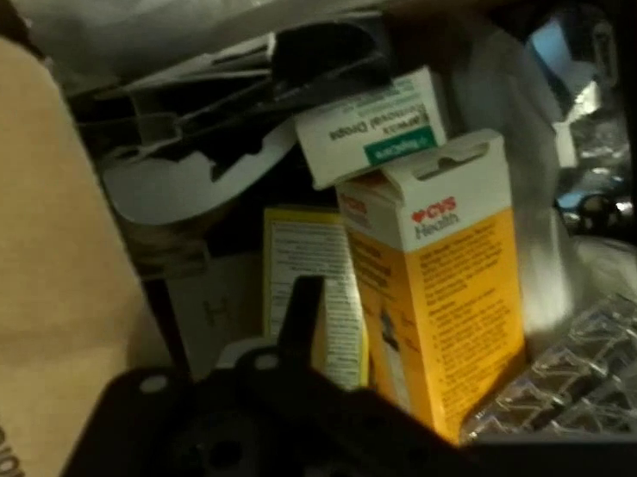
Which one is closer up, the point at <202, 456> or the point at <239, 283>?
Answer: the point at <202, 456>
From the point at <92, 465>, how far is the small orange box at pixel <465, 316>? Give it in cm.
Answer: 14.9 cm
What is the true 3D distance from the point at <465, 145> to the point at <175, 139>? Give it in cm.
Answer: 9.2 cm
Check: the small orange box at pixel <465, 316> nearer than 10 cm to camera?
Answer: no
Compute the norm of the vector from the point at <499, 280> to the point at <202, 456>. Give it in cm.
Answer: 13.4 cm
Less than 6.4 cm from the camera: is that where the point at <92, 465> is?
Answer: no
